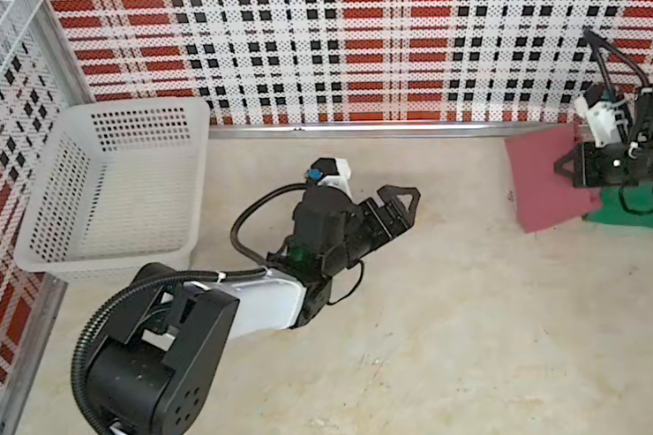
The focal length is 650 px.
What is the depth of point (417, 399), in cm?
90.3
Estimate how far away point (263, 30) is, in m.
1.116
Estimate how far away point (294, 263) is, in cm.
79.2
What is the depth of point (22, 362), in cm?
99.5
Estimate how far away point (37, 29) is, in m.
1.047
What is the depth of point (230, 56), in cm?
115.9
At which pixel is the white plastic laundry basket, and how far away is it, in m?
(119, 183), 1.159 m
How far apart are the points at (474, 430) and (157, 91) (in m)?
0.820
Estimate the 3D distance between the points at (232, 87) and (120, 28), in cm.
21.9
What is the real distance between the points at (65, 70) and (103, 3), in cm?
14.7
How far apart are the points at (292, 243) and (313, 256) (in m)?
0.031
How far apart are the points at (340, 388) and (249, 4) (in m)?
0.634
